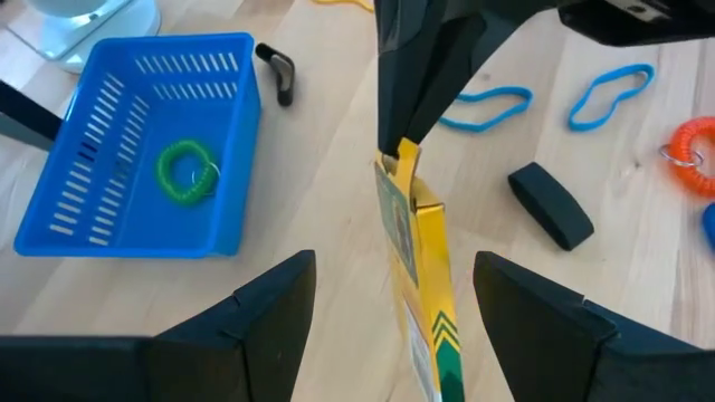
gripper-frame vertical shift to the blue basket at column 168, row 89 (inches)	up by 1.7
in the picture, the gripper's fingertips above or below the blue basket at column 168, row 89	below
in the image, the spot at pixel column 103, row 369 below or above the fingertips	below
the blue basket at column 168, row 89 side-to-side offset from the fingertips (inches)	left by 6.3
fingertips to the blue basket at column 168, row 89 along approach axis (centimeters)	19.5
